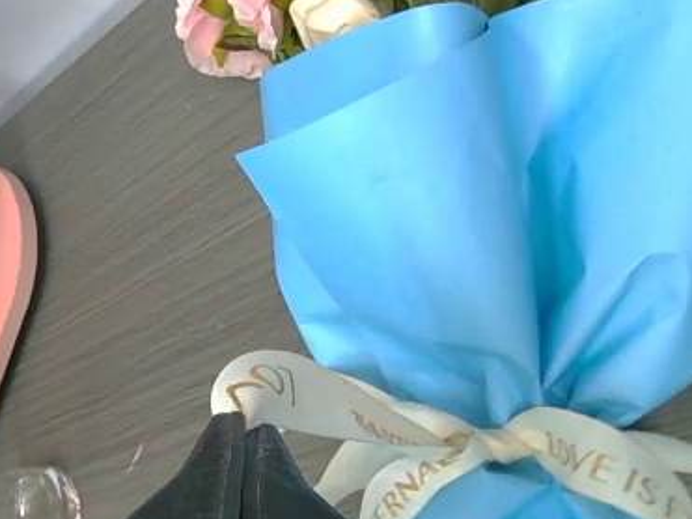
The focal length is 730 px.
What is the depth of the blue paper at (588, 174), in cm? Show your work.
True size ≈ 14.2 cm
Opposite edges: (536, 4), (659, 404)
Size in pixels = √((659 − 536)² + (404 − 4)²) = 418 px
Depth = focal length × true size / size in pixels = 730 × 14.2 / 418 = 24.8 cm
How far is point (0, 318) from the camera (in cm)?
56.1
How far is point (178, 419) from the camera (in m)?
0.470
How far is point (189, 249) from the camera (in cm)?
48.0
